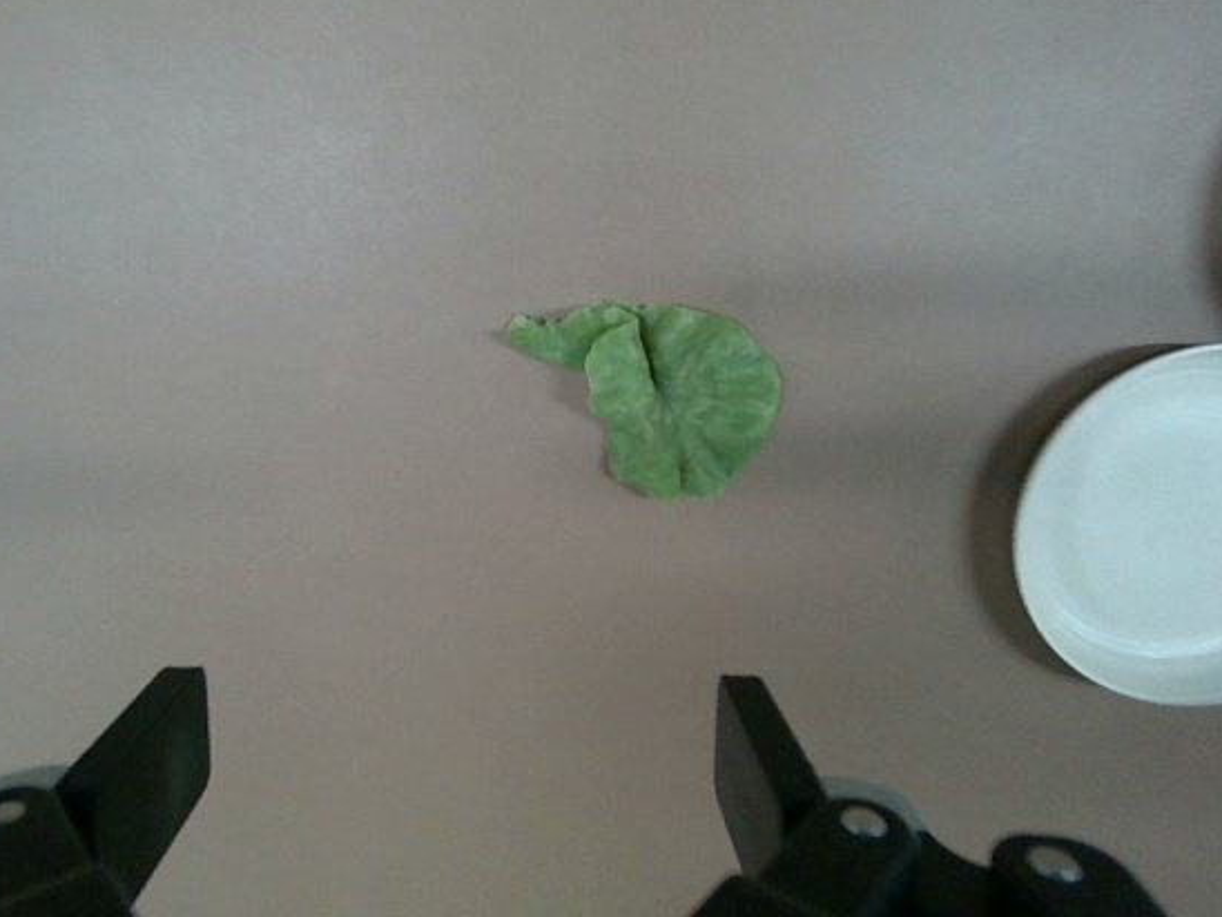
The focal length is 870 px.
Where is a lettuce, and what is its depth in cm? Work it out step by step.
Position in the image: (661, 387)
Opposite edges: (603, 301), (736, 472)
Apparent size = √((736 − 603)² + (472 − 301)²) = 217 px
Real size ≈ 11.9 cm
Depth = focal length × real size ÷ apparent size = 870 × 11.9 ÷ 217 = 47.7 cm
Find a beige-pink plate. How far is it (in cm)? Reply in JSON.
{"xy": [1136, 527], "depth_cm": 46.3}
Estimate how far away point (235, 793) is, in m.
0.527
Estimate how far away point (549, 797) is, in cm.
52.0
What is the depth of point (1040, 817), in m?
0.512
